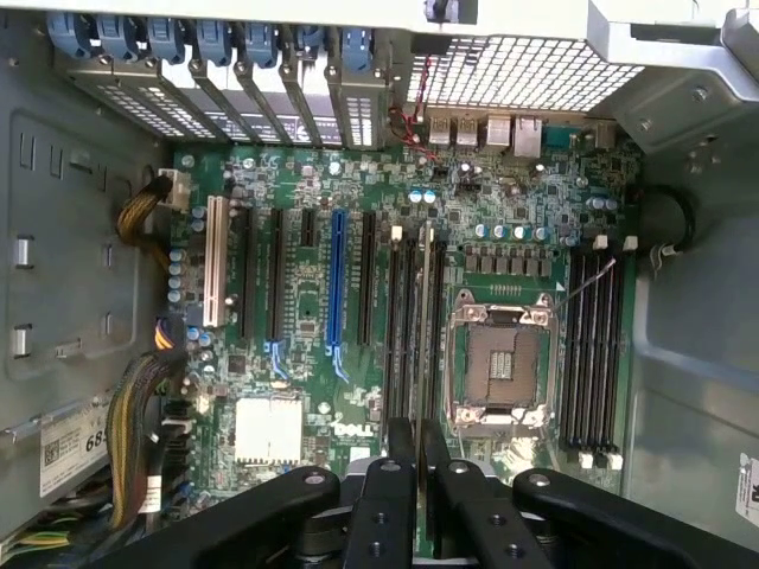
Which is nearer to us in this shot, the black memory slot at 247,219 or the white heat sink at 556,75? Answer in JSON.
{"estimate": "white heat sink"}

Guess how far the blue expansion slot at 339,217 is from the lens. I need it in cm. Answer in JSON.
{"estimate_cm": 31.5}

